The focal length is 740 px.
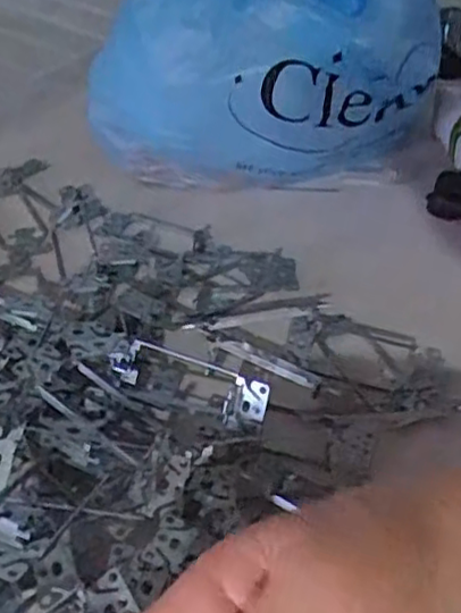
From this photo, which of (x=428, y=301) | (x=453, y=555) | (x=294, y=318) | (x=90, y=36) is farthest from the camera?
(x=90, y=36)

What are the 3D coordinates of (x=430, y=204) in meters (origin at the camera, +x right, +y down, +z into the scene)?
(0.172, -0.087, 0.625)

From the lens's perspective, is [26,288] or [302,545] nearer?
[302,545]

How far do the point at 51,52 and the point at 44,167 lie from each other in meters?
0.165

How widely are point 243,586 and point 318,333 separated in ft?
0.863

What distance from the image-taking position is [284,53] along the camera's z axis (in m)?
0.547

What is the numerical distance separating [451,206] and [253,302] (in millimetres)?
205

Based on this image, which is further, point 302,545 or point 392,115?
point 392,115

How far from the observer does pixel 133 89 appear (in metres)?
0.604

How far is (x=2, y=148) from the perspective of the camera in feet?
2.215

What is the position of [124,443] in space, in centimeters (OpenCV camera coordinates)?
(-6.1, 7.9, 42.7)

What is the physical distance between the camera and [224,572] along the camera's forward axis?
261mm

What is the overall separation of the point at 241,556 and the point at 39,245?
375 mm

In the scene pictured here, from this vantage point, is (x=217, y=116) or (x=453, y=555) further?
(x=217, y=116)

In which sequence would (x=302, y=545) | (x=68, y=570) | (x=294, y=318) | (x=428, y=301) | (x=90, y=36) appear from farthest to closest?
(x=90, y=36)
(x=428, y=301)
(x=294, y=318)
(x=68, y=570)
(x=302, y=545)

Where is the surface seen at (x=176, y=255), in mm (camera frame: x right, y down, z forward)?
(-41, -39, 568)

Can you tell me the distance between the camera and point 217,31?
0.557m

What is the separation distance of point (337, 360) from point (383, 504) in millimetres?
222

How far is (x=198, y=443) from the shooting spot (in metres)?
0.439

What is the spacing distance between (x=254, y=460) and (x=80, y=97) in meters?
0.447

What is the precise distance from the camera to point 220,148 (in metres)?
0.599

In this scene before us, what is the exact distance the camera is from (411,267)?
23.61 inches

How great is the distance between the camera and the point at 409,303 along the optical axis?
0.552 metres
